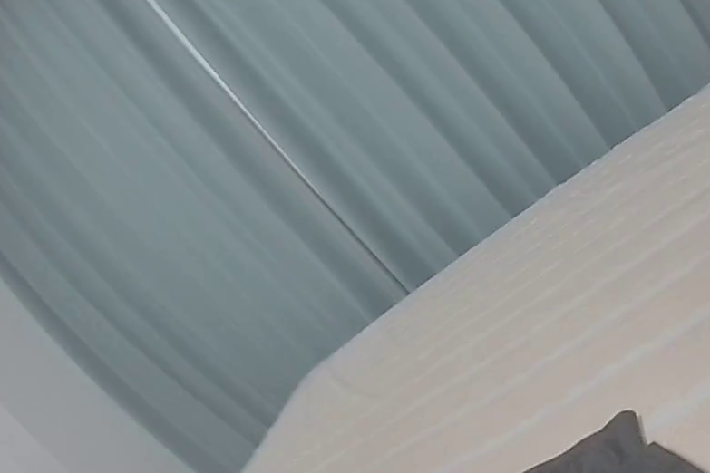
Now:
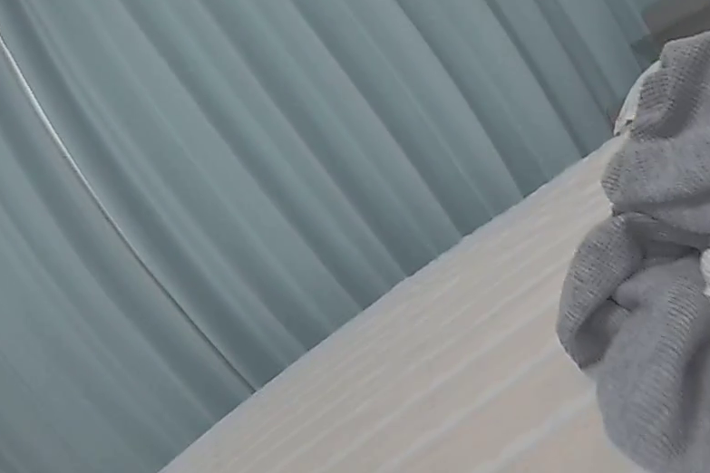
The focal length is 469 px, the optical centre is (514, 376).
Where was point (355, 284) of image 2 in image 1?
[503, 192]
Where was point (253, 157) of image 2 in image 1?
[403, 75]
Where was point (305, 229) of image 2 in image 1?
[455, 141]
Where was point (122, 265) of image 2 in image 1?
[282, 182]
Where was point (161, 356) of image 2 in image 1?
[322, 262]
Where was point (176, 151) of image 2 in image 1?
[327, 74]
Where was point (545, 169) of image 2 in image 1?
[681, 71]
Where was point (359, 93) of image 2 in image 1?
[502, 9]
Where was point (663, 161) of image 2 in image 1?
out of view
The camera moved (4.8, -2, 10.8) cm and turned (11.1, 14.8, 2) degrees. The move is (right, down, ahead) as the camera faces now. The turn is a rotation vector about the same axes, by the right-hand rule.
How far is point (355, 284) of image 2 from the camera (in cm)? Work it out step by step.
Match in image 1: (503, 192)
Lens distortion: too large to triangulate
Depth: about 128.6 cm
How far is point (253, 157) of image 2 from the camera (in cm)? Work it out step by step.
Match in image 1: (403, 75)
Lens distortion: too large to triangulate
Depth: about 111.7 cm
